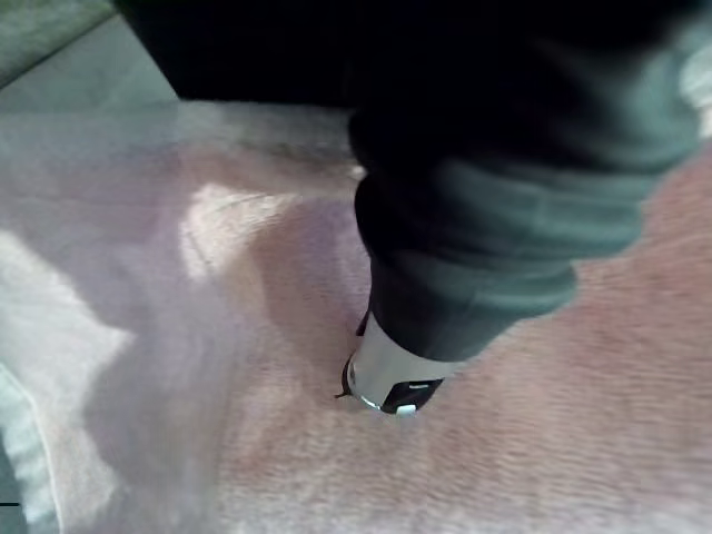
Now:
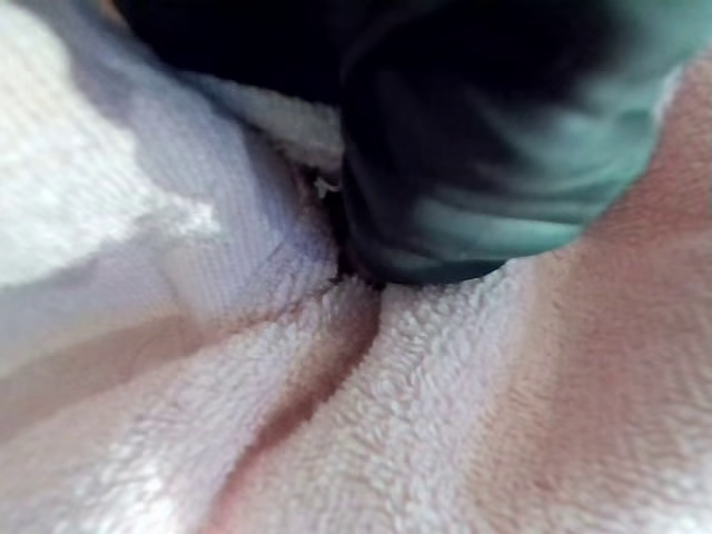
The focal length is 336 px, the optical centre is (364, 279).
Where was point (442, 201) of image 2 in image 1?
moved
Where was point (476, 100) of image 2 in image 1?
moved
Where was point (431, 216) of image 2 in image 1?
moved
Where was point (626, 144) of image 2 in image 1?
moved
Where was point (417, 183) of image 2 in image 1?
moved
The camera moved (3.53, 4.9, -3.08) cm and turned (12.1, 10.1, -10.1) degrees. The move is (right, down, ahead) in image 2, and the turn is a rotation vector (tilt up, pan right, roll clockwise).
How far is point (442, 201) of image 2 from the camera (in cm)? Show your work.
In image 1: it moved, so can't triangulate
Depth ~ 6.3 cm
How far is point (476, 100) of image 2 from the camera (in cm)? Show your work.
In image 1: it moved, so can't triangulate
Depth ~ 5.2 cm
